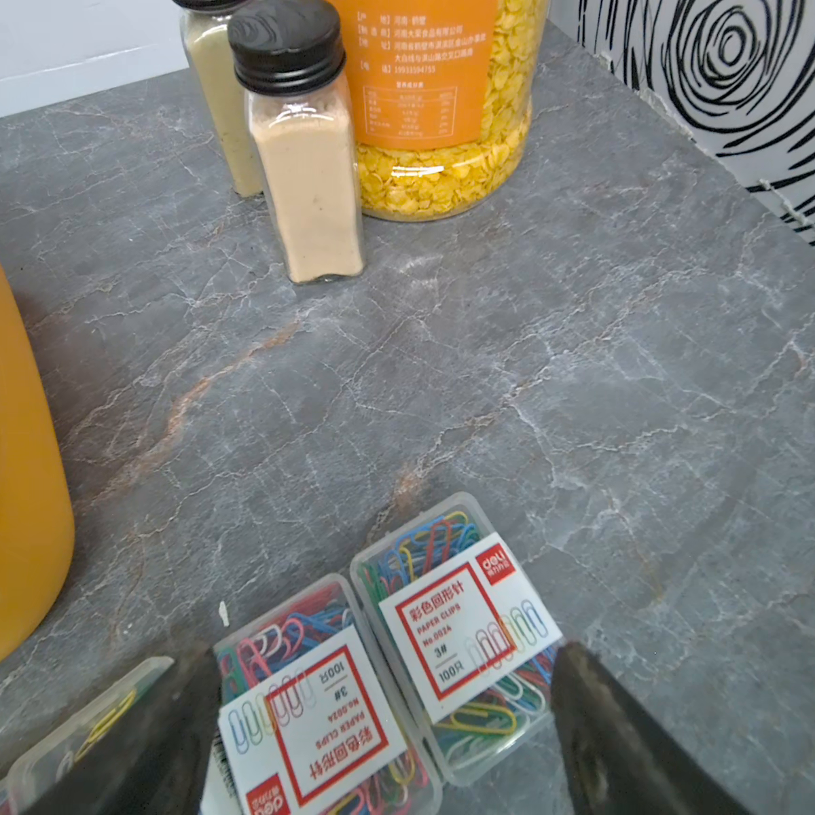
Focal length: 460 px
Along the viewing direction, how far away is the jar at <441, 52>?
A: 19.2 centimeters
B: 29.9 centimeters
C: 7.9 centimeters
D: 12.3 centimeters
A
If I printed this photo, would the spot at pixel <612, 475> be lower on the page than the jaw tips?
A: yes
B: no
B
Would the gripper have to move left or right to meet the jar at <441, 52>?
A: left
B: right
B
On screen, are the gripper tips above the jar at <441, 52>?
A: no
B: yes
A
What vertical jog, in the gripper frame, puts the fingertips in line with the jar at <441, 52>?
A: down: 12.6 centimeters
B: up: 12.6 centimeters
B
